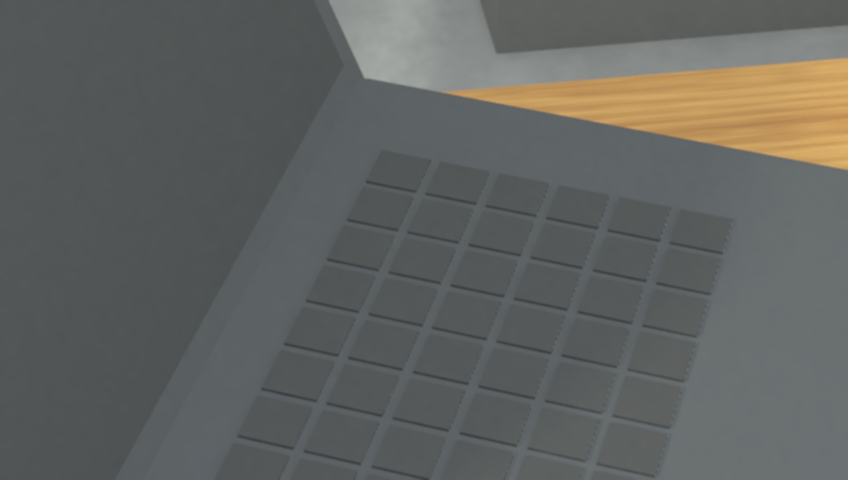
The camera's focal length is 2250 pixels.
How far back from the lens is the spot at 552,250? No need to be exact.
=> About 666 mm.
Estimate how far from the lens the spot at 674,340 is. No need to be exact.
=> About 638 mm.
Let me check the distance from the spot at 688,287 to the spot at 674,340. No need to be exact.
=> About 23 mm.
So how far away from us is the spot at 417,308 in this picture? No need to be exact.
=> About 646 mm.
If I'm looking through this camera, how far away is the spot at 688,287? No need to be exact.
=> About 655 mm.
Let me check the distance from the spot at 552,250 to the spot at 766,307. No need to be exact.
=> About 65 mm.
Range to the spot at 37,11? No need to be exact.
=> About 577 mm.
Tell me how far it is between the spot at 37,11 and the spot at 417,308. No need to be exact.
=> About 143 mm.
